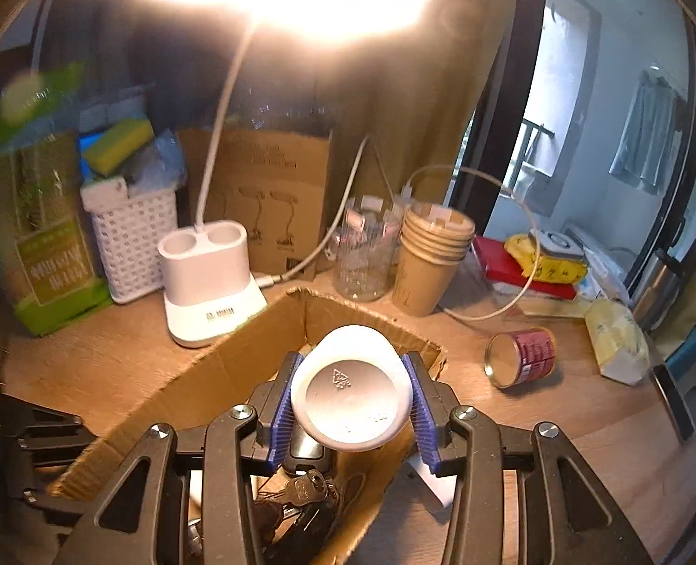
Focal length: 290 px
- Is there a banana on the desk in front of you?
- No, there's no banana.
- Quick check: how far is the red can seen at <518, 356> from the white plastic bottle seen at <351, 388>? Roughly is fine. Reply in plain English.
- Straight-line distance, the red can seen at <518, 356> to the white plastic bottle seen at <351, 388>: 20cm.
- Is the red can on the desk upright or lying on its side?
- Lying on its side.
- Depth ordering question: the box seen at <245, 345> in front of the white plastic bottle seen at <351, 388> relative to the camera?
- No
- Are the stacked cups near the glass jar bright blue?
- No, they're brown.
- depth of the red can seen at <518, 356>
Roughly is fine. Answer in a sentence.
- The red can seen at <518, 356> has a depth from the camera of 22cm.
